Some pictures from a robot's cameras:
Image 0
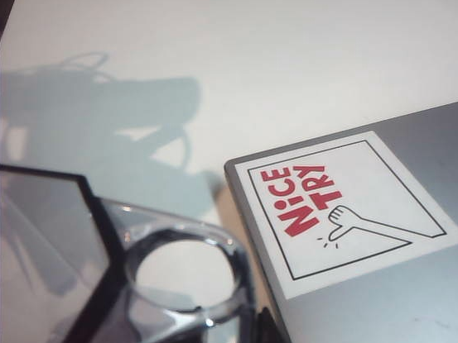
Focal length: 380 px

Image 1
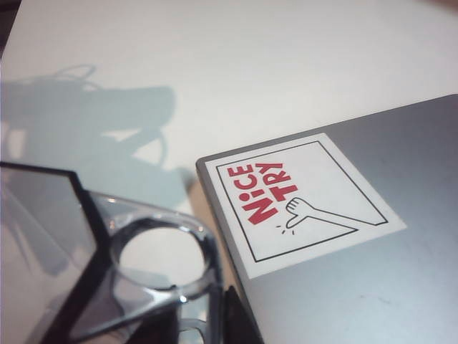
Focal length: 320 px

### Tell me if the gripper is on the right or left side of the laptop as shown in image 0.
Left

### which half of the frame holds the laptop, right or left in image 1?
Right

